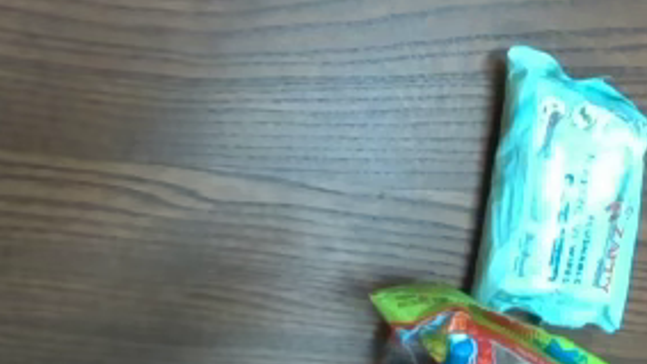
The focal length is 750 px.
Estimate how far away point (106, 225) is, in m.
0.330
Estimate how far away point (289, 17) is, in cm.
34.0
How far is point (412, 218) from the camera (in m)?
0.357
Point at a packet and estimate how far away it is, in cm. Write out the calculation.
Position in the image: (561, 234)
Edge pixels: (551, 322), (586, 80)
Span in the image = √((586 − 551)² + (322 − 80)²) = 245 px
Real span ≈ 11.3 cm
Distance = focal length × real span / span in the image = 750 × 11.3 / 245 = 34.6 cm
